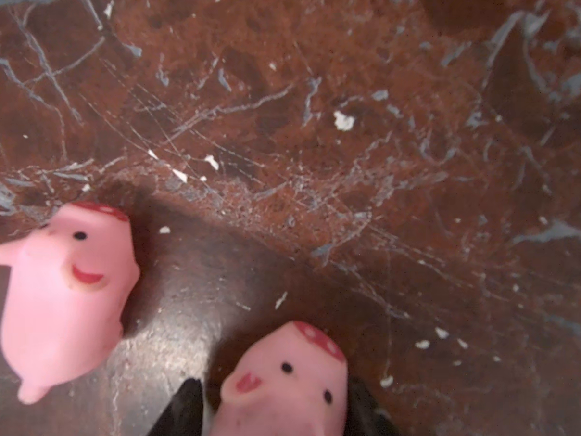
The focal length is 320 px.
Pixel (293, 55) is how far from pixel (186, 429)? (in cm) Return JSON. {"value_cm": 10.1}
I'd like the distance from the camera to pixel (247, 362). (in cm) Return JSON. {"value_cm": 8.7}
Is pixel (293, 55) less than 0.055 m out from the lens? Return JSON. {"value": false}
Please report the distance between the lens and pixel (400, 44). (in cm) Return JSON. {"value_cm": 9.8}
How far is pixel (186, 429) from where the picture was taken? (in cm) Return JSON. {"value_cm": 7.8}
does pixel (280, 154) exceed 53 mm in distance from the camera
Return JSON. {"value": true}
